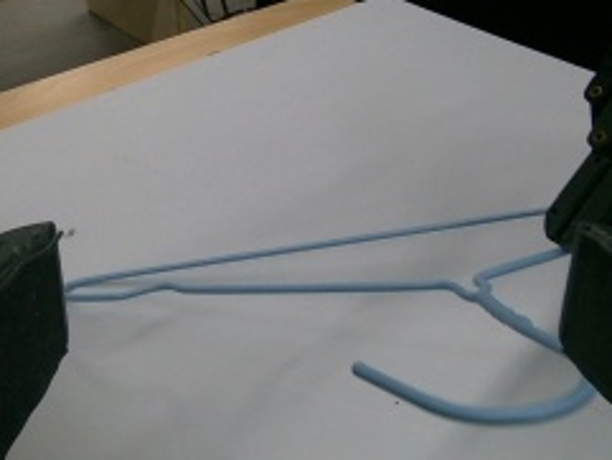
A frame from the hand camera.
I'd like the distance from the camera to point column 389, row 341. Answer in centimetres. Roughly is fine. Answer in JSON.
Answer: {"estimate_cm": 31}
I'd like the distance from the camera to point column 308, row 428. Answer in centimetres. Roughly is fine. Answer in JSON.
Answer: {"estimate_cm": 27}
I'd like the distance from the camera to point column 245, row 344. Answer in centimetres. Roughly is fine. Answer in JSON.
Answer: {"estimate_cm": 30}
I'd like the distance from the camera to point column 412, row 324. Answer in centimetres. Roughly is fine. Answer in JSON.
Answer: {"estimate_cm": 32}
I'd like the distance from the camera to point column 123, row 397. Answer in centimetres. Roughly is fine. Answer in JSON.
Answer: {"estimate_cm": 27}
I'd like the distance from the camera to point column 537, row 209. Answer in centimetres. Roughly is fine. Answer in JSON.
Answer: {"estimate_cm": 41}
